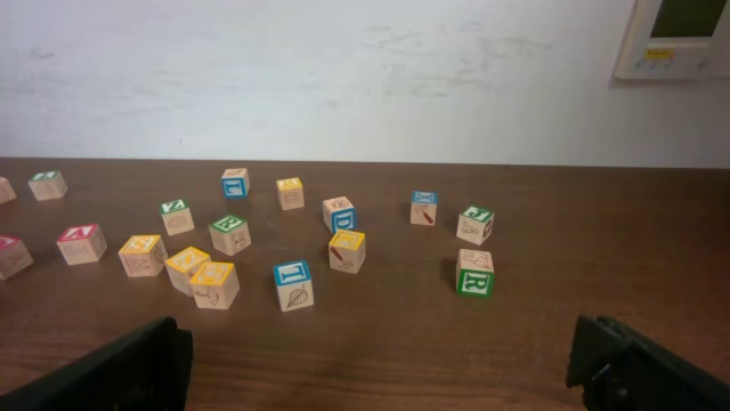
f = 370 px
the spot at <591, 236> ↔ the blue cube at pixel <294, 284> distance (meters): 0.347
Euclidean distance the spot at <200, 210> to the spot at <138, 279> (meters): 0.138
the spot at <205, 192> to the spot at <659, 42> dist (meters): 0.673
distance camera to the blue cube at pixel <294, 284> (meters): 0.324
depth of the spot at <200, 355> (meters): 0.294
range to the spot at <455, 330> (meters): 0.312
the spot at <659, 42> camera distance (meters): 0.506
nearest to cam (the spot at <591, 236>|the spot at <138, 279>): spot at <138, 279>
